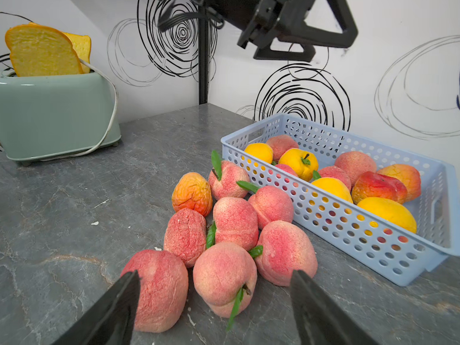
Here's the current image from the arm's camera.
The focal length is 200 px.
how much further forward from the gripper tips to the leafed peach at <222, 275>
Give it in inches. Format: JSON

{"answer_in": 2.6}

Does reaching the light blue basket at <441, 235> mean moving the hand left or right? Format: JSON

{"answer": "right"}

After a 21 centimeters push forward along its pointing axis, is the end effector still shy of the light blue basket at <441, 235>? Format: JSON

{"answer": false}

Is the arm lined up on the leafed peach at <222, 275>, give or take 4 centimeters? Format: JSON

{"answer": false}

